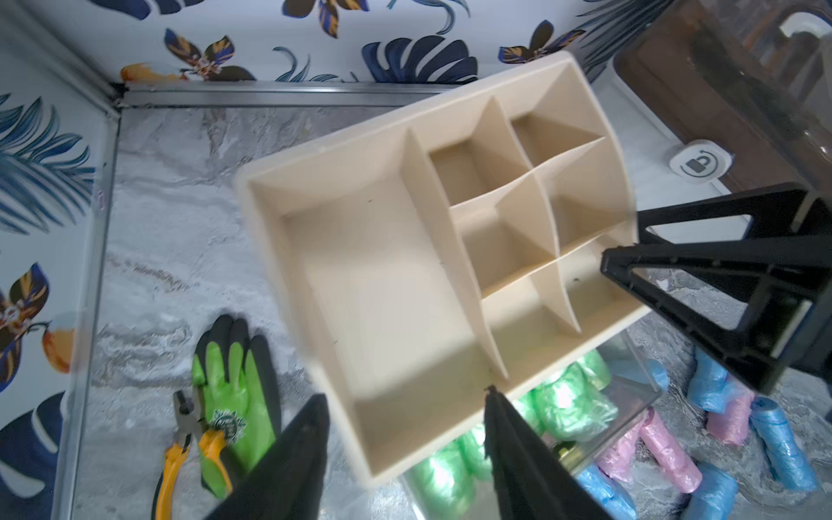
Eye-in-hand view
Q: Sideways move to line up with the organiser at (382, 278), please. I need it in mm. No need to be exact. Reply in plain English.
A: 17 millimeters to the left, roughly.
Q: If the gripper moves 74 millimeters in the direction it points, is it still short of the organiser, or not? (yes/no)
A: Yes.
